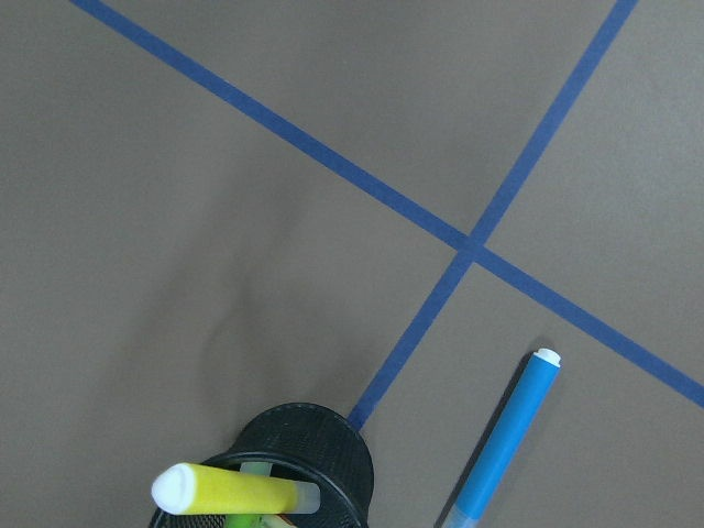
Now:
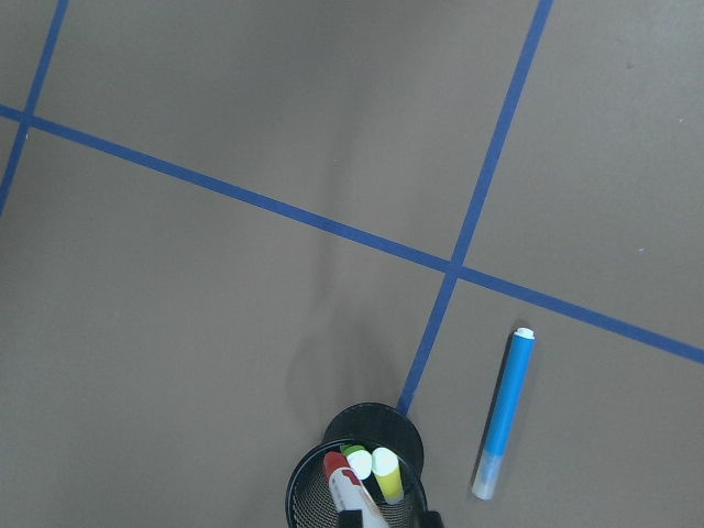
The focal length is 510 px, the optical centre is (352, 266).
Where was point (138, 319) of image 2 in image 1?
[15, 217]
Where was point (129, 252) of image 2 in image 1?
[26, 121]
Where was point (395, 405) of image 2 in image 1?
[347, 414]
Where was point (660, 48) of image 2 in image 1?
out of view
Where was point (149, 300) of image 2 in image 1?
[37, 194]
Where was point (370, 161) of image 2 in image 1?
[391, 74]
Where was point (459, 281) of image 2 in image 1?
[474, 265]
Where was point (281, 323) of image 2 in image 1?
[215, 268]
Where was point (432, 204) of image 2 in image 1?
[463, 152]
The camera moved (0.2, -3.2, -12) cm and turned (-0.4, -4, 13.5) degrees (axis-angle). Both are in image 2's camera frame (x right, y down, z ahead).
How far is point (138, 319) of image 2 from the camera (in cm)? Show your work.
In image 1: (15, 217)
Lens distortion: small
Corrected for the turn = (15, 217) rotated by (0.4, 4, -13.5) degrees = (61, 288)
Parallax in x = 61 - 138 = -77 px
Pixels from centre = 61 - 352 = -291 px
Depth = (focal length × move right - pixels from centre × move ahead) / parallax = (510 × 0.2 - (-291) × (-12)) / (-77) = (102 - 3492) / (-77) = -3390 / (-77) = 44.0 cm
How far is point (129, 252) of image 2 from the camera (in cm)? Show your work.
In image 1: (26, 121)
Lens distortion: small
Corrected for the turn = (26, 121) rotated by (0.4, 4, -13.5) degrees = (50, 196)
Parallax in x = 50 - 129 = -79 px
Pixels from centre = 50 - 352 = -302 px
Depth = (focal length × move right - pixels from centre × move ahead) / parallax = (510 × 0.2 - (-302) × (-12)) / (-79) = (102 - 3624) / (-79) = -3522 / (-79) = 44.6 cm
